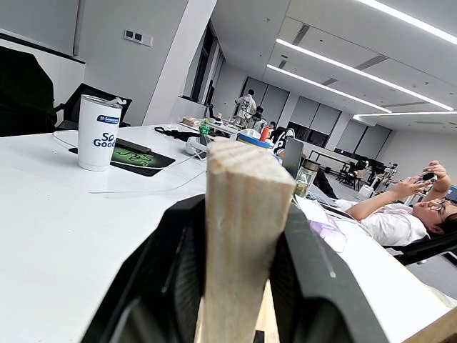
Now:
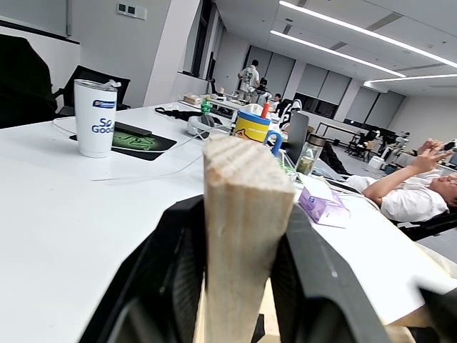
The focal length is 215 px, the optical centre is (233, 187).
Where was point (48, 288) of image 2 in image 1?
[38, 300]
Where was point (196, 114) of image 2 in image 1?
[195, 135]
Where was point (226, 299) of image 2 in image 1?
moved
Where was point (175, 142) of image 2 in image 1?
[173, 160]
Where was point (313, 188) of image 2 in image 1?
[309, 211]
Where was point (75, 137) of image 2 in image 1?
[75, 150]
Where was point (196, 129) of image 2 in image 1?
[195, 149]
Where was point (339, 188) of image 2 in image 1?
[333, 213]
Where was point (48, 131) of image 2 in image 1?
[48, 143]
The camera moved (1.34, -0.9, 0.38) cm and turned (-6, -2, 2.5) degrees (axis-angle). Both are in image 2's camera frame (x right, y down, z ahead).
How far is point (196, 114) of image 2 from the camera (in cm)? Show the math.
Match in image 1: (195, 135)
Lens distortion: small
With the camera's turn undone = (195, 135) rotated by (6, 2, -2.5) degrees = (199, 112)
Disparity in x = 199 - 196 = 3 px, too small to triangulate
Estimated depth: about 135.1 cm
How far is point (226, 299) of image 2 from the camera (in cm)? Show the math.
Match in image 1: it moved, so can't triangulate
Estimated depth: about 8.3 cm
